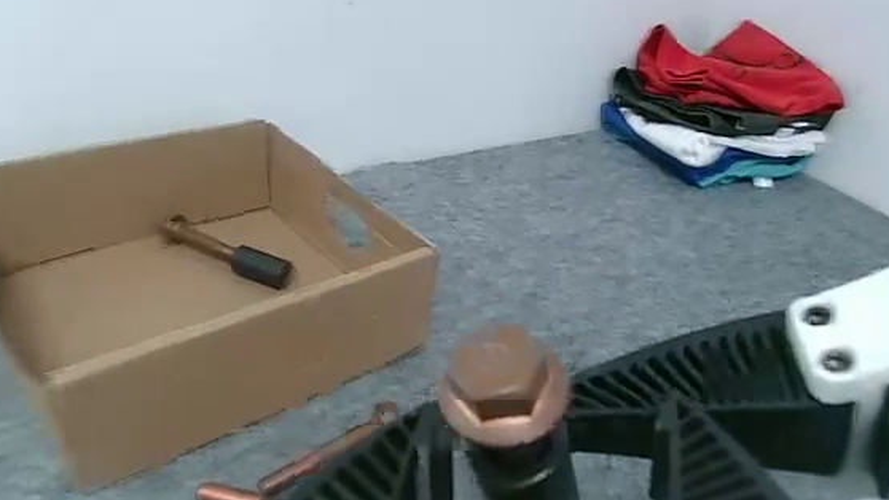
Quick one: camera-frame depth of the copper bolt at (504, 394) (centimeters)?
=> approx. 11.5 centimeters
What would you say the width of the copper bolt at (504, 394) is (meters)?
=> approx. 0.020 meters
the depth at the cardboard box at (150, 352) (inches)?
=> approx. 11.4 inches
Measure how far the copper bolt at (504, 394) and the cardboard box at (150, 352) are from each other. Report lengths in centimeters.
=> approx. 22.4 centimeters
